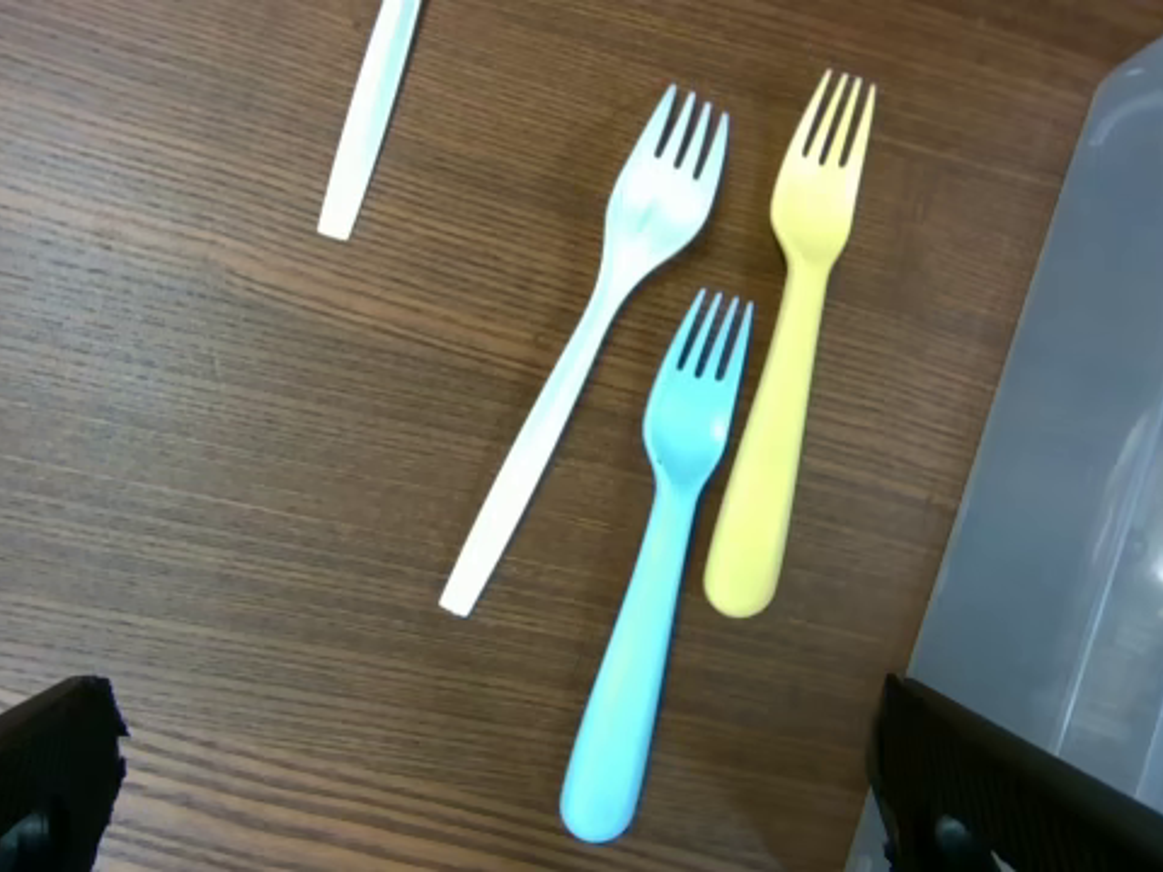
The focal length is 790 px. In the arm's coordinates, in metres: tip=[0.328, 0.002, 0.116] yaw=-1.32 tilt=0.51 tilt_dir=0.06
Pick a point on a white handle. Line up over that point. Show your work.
White handle: pixel (536, 439)
Spot straight below the gripper: (445, 574)
Offset right in the picture ≈ 0.025 m
Offset up in the picture ≈ 0.039 m
Picture right, in the arm's axes = (cos(yaw), sin(yaw)) = (cos(-1.32), sin(-1.32)) = (0.248, -0.969)
Picture up, in the arm's axes = (-sin(yaw), cos(yaw)) = (0.969, 0.248)
Move = offset right × picture right + offset up × picture up = 0.025 × (0.248, -0.969) + 0.039 × (0.969, 0.248) = (0.044, -0.015) m
Target = tip + move = (0.328, 0.002) + (0.044, -0.015) = (0.372, -0.013) m
Distance to move = √(0.044² + (-0.015)²) = 0.046 m
Lined up already (within 0.02 m)? 0.046 ≥ 0.02, so no
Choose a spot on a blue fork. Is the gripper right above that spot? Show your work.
Blue fork: pixel (694, 398)
Spot straight below the gripper: (445, 574)
Offset right in the picture ≈ 0.071 m
Offset up in the picture ≈ 0.051 m
Picture right, in the arm's axes = (cos(yaw), sin(yaw)) = (cos(-1.32), sin(-1.32)) = (0.248, -0.969)
Picture up, in the arm's axes = (-sin(yaw), cos(yaw)) = (0.969, 0.248)
Move = offset right × picture right + offset up × picture up = 0.071 × (0.248, -0.969) + 0.051 × (0.969, 0.248) = (0.067, -0.056) m
Target = tip + move = (0.328, 0.002) + (0.067, -0.056) = (0.395, -0.054) m
Distance to move = √(0.067² + (-0.056)²) = 0.087 m
Lined up (within 0.02 m)? 0.087 ≥ 0.02, so no
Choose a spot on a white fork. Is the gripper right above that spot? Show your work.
White fork: pixel (667, 185)
Spot straight below the gripper: (445, 574)
Offset right in the picture ≈ 0.060 m
Offset up in the picture ≈ 0.110 m
Picture right, in the arm's axes = (cos(yaw), sin(yaw)) = (cos(-1.32), sin(-1.32)) = (0.248, -0.969)
Picture up, in the arm's axes = (-sin(yaw), cos(yaw)) = (0.969, 0.248)
Move = offset right × picture right + offset up × picture up = 0.060 × (0.248, -0.969) + 0.110 × (0.969, 0.248) = (0.121, -0.031) m
Target = tip + move = (0.328, 0.002) + (0.121, -0.031) = (0.449, -0.029) m
Distance to move = √(0.121² + (-0.031)²) = 0.125 m
Lined up (within 0.02 m)? 0.125 ≥ 0.02, so no
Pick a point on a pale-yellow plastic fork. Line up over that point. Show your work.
Pale-yellow plastic fork: pixel (822, 165)
Spot straight below the gripper: (445, 574)
Offset right in the picture ≈ 0.111 m
Offset up in the picture ≈ 0.121 m
Picture right, in the arm's axes = (cos(yaw), sin(yaw)) = (cos(-1.32), sin(-1.32)) = (0.248, -0.969)
Picture up, in the arm's axes = (-sin(yaw), cos(yaw)) = (0.969, 0.248)
Move = offset right × picture right + offset up × picture up = 0.111 × (0.248, -0.969) + 0.121 × (0.969, 0.248) = (0.145, -0.078) m
Target = tip + move = (0.328, 0.002) + (0.145, -0.078) = (0.473, -0.076) m
Distance to move = √(0.145² + (-0.078)²) = 0.165 m
Lined up already (within 0.02 m)? 0.165 ≥ 0.02, so no
